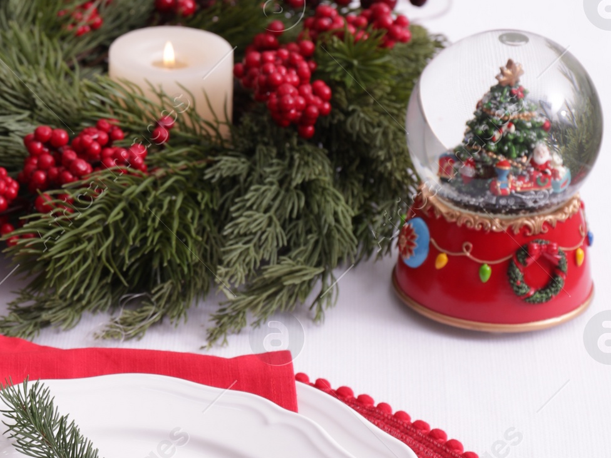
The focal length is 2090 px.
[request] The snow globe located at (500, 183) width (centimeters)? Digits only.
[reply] 7.7
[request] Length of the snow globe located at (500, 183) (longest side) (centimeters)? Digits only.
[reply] 14.6
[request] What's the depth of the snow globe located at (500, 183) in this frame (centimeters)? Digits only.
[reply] 100.9
